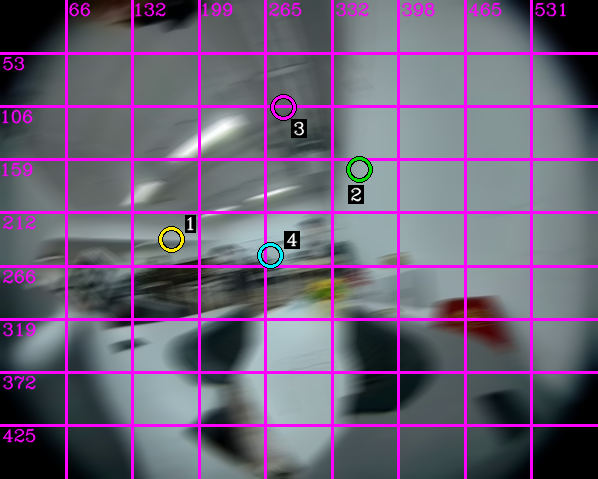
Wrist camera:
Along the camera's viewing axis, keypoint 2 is 157 cm out.
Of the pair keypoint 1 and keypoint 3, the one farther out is keypoint 1.
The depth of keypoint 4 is 589 cm.
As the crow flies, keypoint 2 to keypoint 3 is 216 cm.
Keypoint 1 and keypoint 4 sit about 418 cm from each other.
